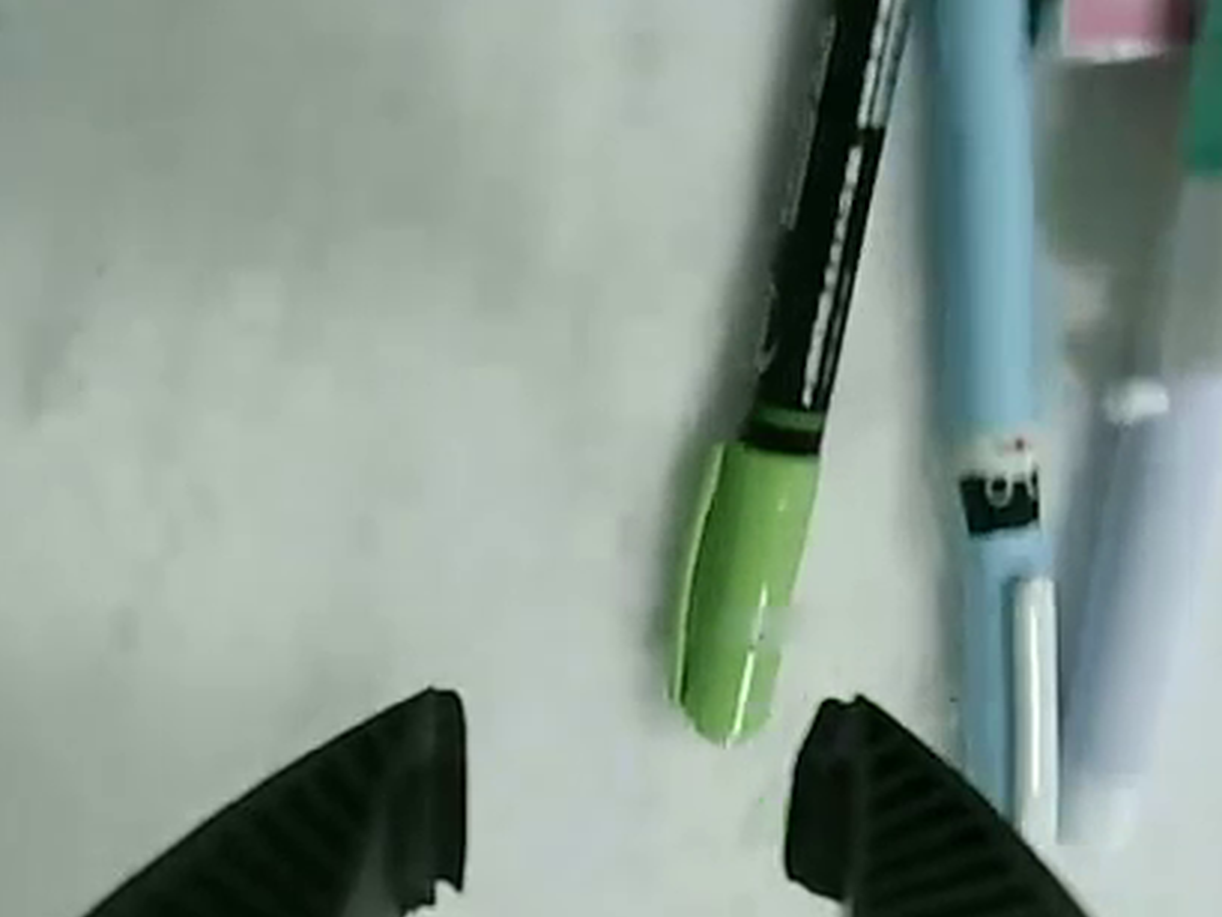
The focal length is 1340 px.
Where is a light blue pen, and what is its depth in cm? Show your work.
Location: (990, 291)
Edge pixels: (931, 347), (1038, 343)
Span in pixels = √((1038 - 931)² + (347 - 343)²) = 107 px
Physical span ≈ 1.4 cm
Depth = focal length · physical span / span in pixels = 1340 · 1.4 / 107 = 17.5 cm
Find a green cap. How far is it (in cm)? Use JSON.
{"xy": [748, 577], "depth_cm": 18.9}
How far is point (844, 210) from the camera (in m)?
0.175
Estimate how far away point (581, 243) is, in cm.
18.0
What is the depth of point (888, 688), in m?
0.200
